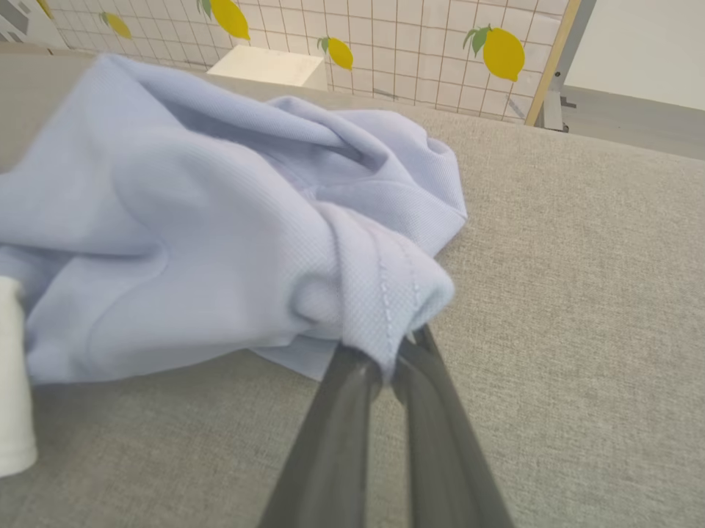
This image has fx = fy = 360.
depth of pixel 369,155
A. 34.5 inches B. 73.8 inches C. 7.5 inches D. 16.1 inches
C.
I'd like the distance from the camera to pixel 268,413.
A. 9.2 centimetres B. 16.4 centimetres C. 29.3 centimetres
B.
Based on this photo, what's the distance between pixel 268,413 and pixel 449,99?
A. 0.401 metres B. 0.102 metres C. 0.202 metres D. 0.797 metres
D.
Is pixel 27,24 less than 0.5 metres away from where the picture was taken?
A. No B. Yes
A.
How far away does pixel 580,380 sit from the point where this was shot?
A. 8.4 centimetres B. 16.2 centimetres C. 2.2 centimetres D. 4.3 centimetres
B.
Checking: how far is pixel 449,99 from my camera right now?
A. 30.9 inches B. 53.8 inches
A.
